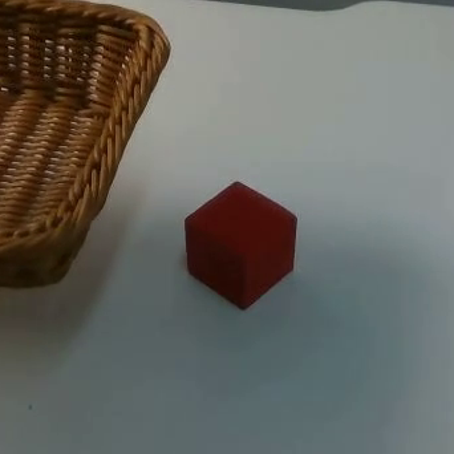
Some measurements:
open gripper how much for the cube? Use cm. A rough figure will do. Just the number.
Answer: 7
